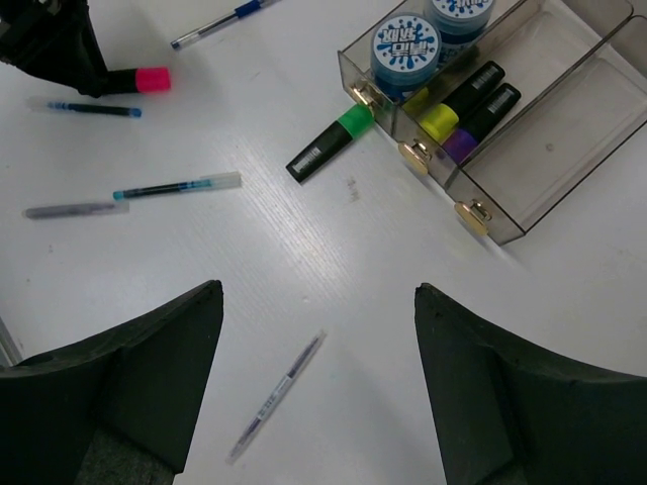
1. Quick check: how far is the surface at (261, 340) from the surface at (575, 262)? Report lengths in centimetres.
They're about 31.7 cm apart.
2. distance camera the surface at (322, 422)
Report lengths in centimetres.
About 37.6 cm from the camera.
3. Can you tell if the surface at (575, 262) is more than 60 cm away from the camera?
no
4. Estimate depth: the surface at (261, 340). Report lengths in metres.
It's 0.395 m away.
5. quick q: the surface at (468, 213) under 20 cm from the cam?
no
